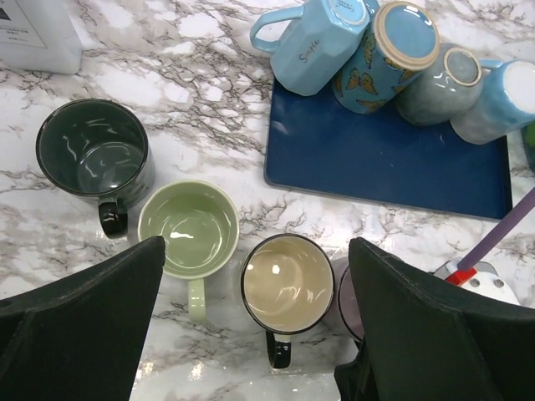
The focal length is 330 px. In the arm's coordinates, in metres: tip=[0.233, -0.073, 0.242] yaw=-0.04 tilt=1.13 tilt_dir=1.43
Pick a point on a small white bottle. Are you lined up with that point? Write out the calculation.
Small white bottle: pixel (39, 41)
Where the gripper would land if lowered vertically: (225, 265)
Gap right in the picture: about -0.190 m
Gap up in the picture: about 0.218 m
Picture right, in the arm's axes = (cos(yaw), sin(yaw)) = (cos(-0.04), sin(-0.04)) = (0.999, -0.040)
Picture up, in the arm's axes = (-sin(yaw), cos(yaw)) = (0.040, 0.999)
Move = gap right * picture right + gap up * picture up = -0.190 * (0.999, -0.040) + 0.218 * (0.040, 0.999) = (-0.181, 0.225) m
Target = tip + move = (0.233, -0.073) + (-0.181, 0.225) = (0.052, 0.152) m
Length of the move = sqrt((-0.181)^2 + 0.225^2) = 0.289 m
Lined up (within 0.02 m)? 0.289 >= 0.02, so no
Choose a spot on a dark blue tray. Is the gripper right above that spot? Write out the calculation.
Dark blue tray: pixel (329, 149)
Where the gripper would land if lowered vertically: (225, 265)
Gap right in the picture: about 0.138 m
Gap up in the picture: about 0.157 m
Picture right, in the arm's axes = (cos(yaw), sin(yaw)) = (cos(-0.04), sin(-0.04)) = (0.999, -0.040)
Picture up, in the arm's axes = (-sin(yaw), cos(yaw)) = (0.040, 0.999)
Move = gap right * picture right + gap up * picture up = 0.138 * (0.999, -0.040) + 0.157 * (0.040, 0.999) = (0.144, 0.151) m
Target = tip + move = (0.233, -0.073) + (0.144, 0.151) = (0.377, 0.078) m
Length of the move = sqrt(0.144^2 + 0.151^2) = 0.209 m
Lined up (within 0.02 m)? 0.209 >= 0.02, so no
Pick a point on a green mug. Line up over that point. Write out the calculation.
Green mug: pixel (192, 213)
Where the gripper would land if lowered vertically: (225, 265)
Gap right in the picture: about -0.031 m
Gap up in the picture: about 0.061 m
Picture right, in the arm's axes = (cos(yaw), sin(yaw)) = (cos(-0.04), sin(-0.04)) = (0.999, -0.040)
Picture up, in the arm's axes = (-sin(yaw), cos(yaw)) = (0.040, 0.999)
Move = gap right * picture right + gap up * picture up = -0.031 * (0.999, -0.040) + 0.061 * (0.040, 0.999) = (-0.029, 0.062) m
Target = tip + move = (0.233, -0.073) + (-0.029, 0.062) = (0.204, -0.011) m
Length of the move = sqrt((-0.029)^2 + 0.062^2) = 0.068 m
Lined up before moving (within 0.02 m)? 0.068 >= 0.02, so no
